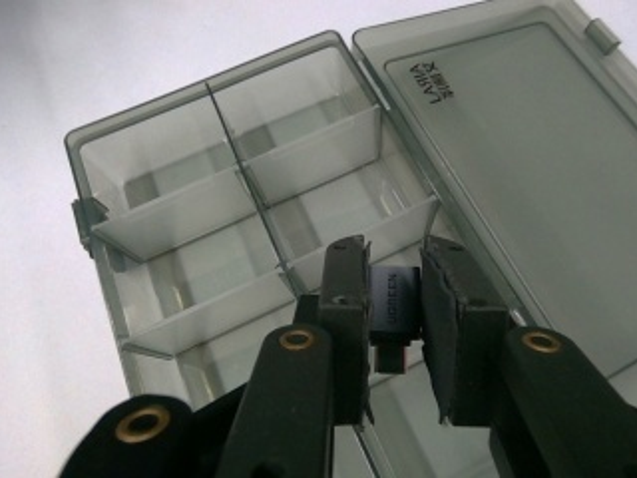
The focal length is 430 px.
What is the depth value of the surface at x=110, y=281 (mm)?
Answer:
171 millimetres
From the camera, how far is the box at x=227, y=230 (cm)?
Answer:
21.3 centimetres
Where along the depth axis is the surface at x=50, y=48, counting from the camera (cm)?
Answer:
27.2 centimetres
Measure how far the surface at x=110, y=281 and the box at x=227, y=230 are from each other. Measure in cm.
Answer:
5.9 centimetres
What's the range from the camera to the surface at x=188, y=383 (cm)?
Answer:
19.0 centimetres
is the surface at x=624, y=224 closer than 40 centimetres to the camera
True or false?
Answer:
true
